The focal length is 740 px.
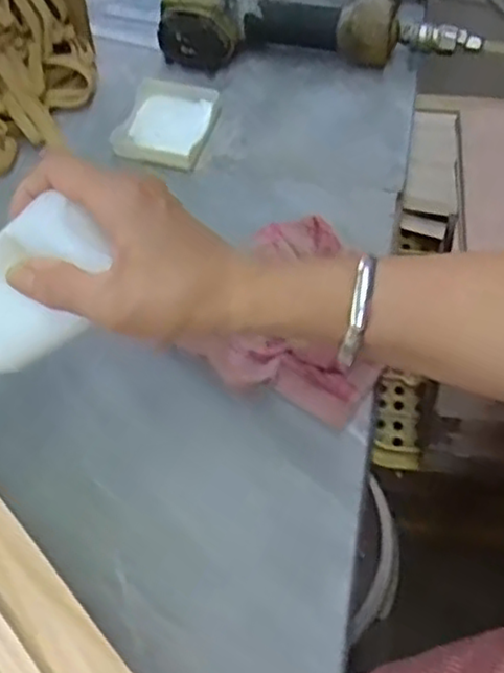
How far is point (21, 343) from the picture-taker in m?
0.388

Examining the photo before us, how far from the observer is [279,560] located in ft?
1.487

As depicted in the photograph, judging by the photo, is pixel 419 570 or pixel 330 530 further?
pixel 419 570

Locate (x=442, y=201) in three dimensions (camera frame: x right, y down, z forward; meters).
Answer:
(0.250, -0.177, 0.956)

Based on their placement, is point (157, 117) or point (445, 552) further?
point (445, 552)

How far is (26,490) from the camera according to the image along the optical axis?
48.1 centimetres

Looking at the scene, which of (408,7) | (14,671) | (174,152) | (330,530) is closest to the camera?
(14,671)

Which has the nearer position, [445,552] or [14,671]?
[14,671]

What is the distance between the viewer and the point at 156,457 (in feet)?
1.609

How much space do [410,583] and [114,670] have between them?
0.846m

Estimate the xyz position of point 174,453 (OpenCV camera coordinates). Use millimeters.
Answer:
(-50, 75, 490)

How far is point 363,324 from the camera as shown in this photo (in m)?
0.374

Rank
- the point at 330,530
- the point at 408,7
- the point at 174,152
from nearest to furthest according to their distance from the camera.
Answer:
the point at 330,530
the point at 174,152
the point at 408,7

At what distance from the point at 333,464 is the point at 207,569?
0.098m

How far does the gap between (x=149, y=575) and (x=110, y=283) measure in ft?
0.638

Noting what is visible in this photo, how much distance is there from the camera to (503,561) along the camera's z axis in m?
1.070

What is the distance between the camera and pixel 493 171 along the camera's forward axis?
0.570 meters

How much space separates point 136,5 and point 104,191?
41.2cm

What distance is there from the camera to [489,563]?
107.9cm

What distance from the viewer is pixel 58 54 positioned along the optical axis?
0.620m

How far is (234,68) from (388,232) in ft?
0.711

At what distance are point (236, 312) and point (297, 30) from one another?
352 millimetres

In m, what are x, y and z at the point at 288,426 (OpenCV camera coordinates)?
(0.024, 0.058, 0.484)
